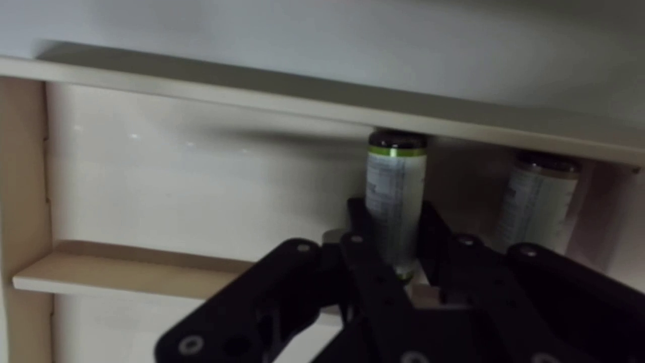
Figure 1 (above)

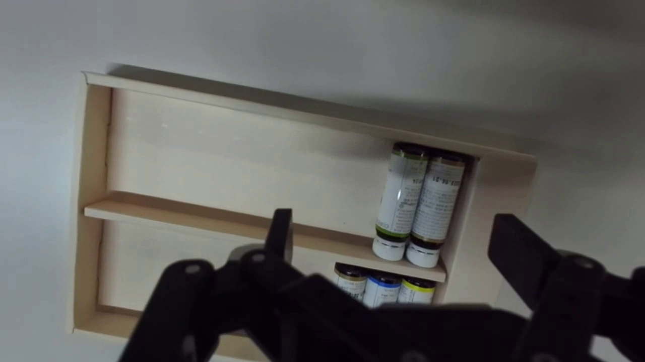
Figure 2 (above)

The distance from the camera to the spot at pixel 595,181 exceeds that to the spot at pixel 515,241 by 12 cm.
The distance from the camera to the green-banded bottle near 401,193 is 24 cm.
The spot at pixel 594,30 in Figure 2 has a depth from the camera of 24 cm.
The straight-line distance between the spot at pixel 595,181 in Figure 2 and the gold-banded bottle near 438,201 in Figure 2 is 12 cm.
